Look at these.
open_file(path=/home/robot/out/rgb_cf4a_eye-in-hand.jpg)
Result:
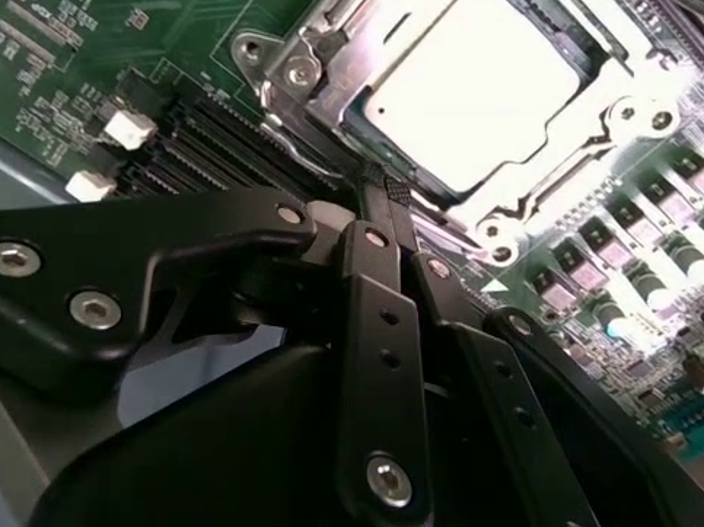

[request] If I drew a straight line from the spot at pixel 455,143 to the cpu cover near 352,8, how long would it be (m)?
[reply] 0.043 m
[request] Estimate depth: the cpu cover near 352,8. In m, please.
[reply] 0.129 m
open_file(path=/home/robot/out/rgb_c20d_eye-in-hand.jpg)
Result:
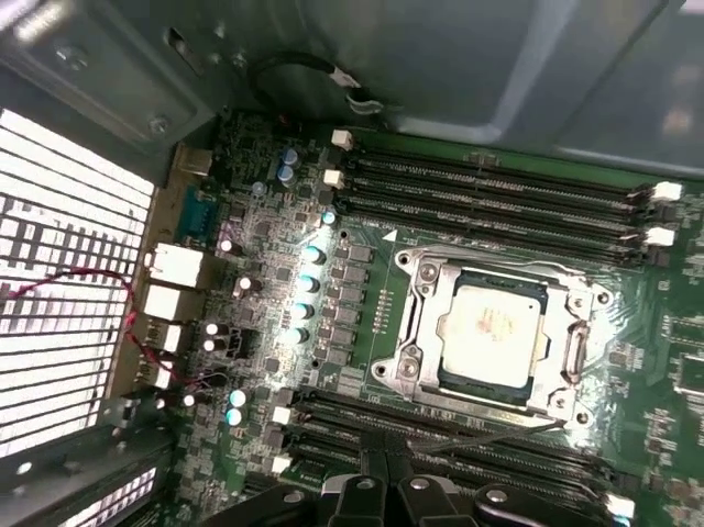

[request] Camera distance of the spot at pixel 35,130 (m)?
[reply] 0.135 m
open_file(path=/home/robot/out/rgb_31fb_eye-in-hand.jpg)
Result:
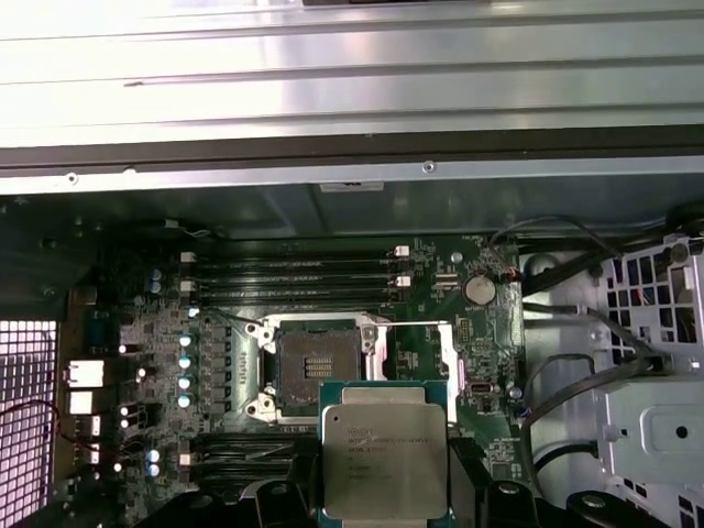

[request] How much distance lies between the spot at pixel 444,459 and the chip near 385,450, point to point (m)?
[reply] 0.020 m
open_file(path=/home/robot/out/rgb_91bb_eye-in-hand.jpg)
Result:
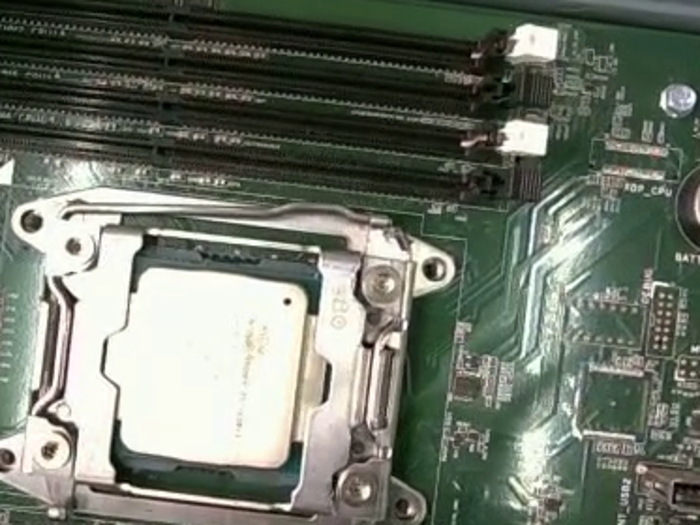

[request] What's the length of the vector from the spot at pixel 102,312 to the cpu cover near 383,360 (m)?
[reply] 0.064 m
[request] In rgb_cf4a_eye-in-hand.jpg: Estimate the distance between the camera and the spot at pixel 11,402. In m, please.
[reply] 0.067 m
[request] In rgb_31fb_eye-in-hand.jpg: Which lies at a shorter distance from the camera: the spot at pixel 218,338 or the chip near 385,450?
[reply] the chip near 385,450
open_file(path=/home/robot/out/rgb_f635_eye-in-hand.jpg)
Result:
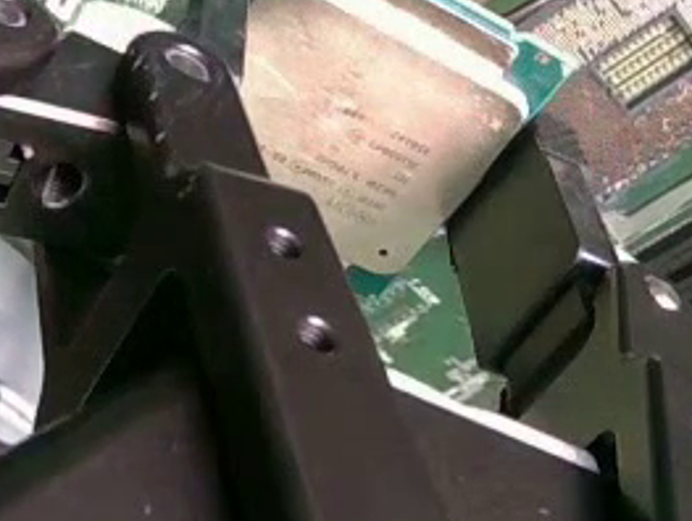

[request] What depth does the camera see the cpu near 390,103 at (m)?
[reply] 0.148 m
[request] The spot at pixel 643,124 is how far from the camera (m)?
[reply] 0.232 m
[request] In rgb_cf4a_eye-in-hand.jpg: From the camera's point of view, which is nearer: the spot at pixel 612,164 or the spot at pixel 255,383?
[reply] the spot at pixel 255,383
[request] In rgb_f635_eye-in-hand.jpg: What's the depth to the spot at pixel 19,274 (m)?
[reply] 0.277 m
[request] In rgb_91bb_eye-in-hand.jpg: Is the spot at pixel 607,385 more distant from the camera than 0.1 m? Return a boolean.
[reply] true
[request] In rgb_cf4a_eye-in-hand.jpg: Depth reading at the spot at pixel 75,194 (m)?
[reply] 0.142 m
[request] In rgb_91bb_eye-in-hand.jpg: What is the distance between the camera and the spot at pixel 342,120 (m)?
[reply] 0.173 m
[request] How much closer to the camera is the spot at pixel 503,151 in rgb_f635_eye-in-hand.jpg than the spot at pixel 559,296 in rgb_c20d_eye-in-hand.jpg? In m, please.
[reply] 0.044 m
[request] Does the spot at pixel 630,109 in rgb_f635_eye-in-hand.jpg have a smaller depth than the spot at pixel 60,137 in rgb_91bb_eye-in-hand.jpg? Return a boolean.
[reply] false
